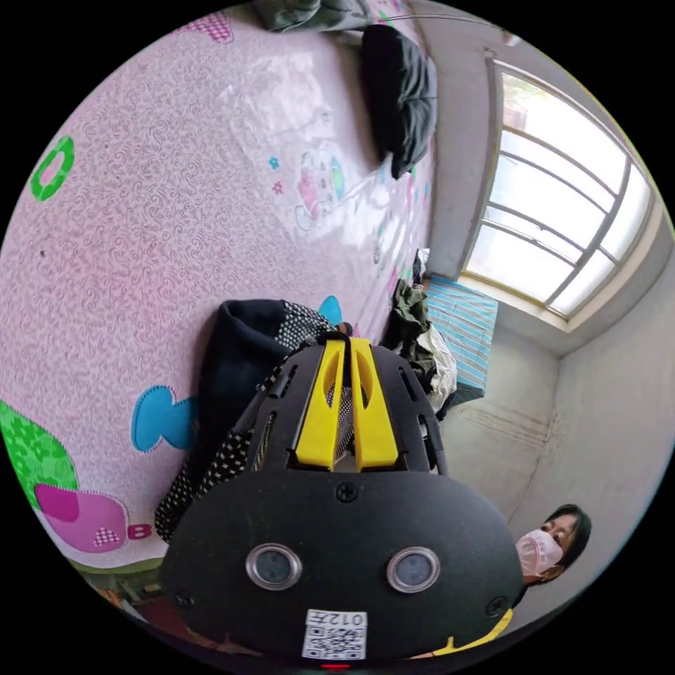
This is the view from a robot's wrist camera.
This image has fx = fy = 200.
the surface at column 477, row 282 z distance from camera (cm) ... 232
Euclidean distance the surface at column 472, row 470 to the surface at column 268, row 178 (cm) ... 326
the surface at column 268, row 178 camera depth (cm) ... 17
the surface at column 491, row 407 camera range (cm) ... 226
nearer to lens (the surface at column 472, row 470 / the surface at column 436, row 188) ... surface at column 436, row 188
measured depth of the surface at column 299, row 264 (cm) ... 28
